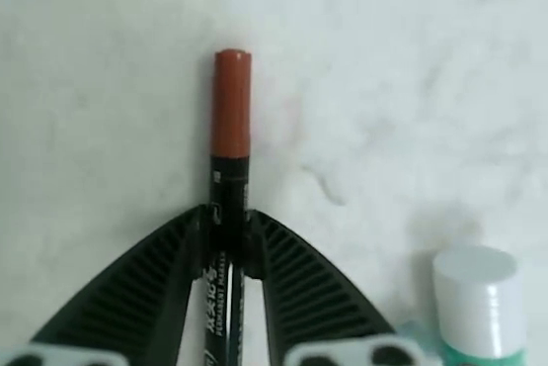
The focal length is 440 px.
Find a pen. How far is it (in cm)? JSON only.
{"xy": [233, 107], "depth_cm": 12.4}
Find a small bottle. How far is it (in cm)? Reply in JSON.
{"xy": [475, 290], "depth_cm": 12.6}
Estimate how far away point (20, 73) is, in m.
0.120
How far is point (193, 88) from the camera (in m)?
0.124
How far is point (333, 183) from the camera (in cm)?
13.4
